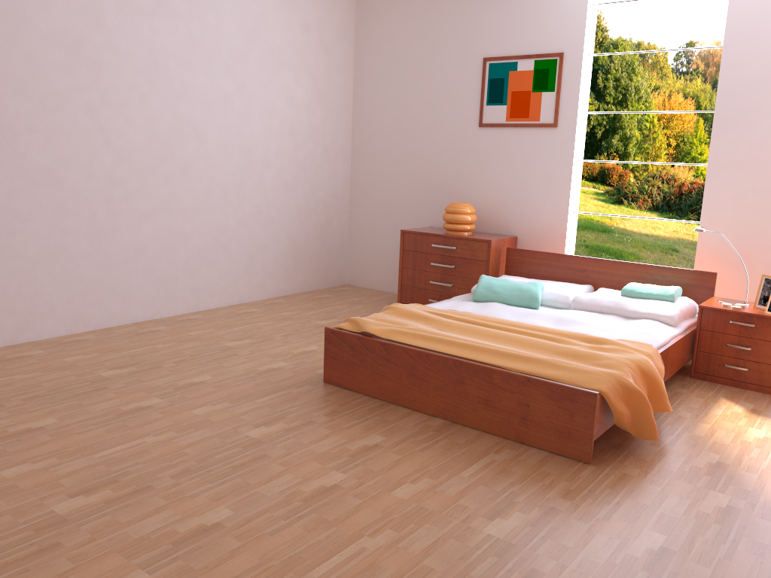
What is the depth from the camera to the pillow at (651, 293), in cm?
410.4
